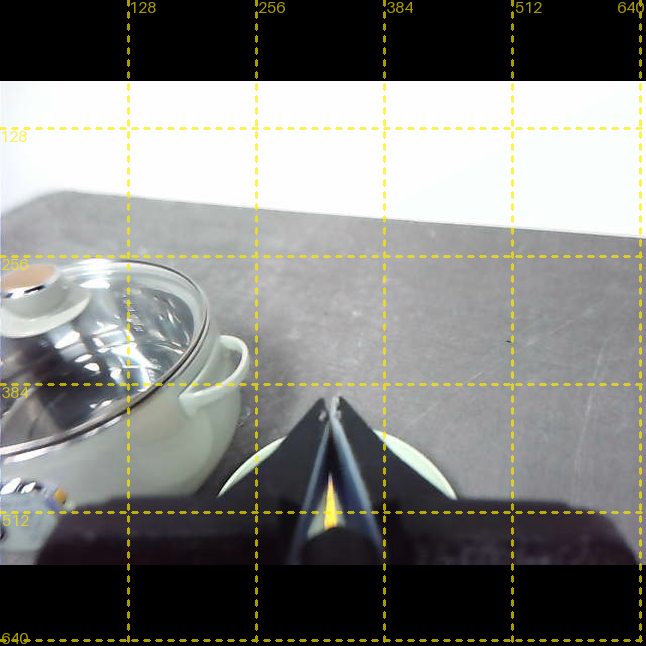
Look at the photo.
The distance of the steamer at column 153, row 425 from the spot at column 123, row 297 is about 17.5 cm.
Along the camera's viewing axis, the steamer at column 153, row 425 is 31.5 cm out.
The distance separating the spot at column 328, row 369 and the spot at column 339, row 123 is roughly 42.9 cm.
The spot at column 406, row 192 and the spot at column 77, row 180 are 73.6 cm apart.
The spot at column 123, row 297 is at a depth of 44.0 cm.
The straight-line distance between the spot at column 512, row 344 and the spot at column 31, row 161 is 109.0 cm.
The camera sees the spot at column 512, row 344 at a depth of 51.7 cm.
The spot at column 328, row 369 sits 51.2 cm from the camera.
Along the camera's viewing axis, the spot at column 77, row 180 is 101.0 cm out.
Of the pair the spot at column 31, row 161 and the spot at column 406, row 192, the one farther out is the spot at column 31, row 161.
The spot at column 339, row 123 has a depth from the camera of 72.7 cm.
